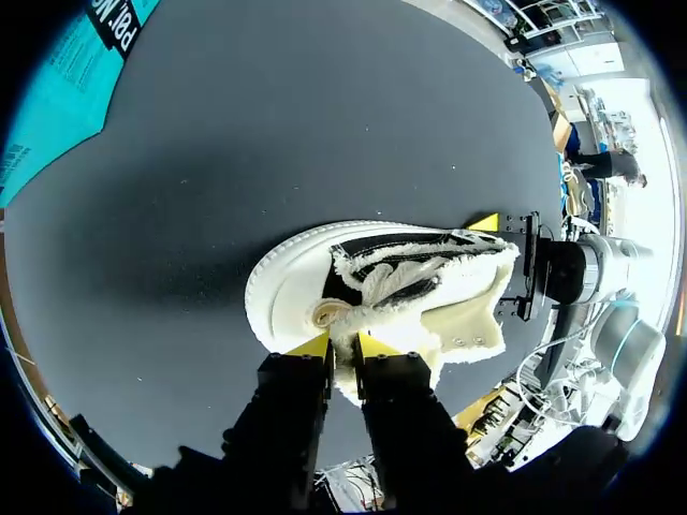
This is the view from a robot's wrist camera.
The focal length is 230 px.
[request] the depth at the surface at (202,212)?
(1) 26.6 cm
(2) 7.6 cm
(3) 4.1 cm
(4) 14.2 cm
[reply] (4) 14.2 cm
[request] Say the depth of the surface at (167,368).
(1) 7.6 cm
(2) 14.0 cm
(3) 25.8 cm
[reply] (2) 14.0 cm
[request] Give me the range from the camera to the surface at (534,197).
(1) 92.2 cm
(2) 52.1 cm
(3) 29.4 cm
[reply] (3) 29.4 cm
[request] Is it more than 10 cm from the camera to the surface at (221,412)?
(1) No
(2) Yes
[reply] (2) Yes
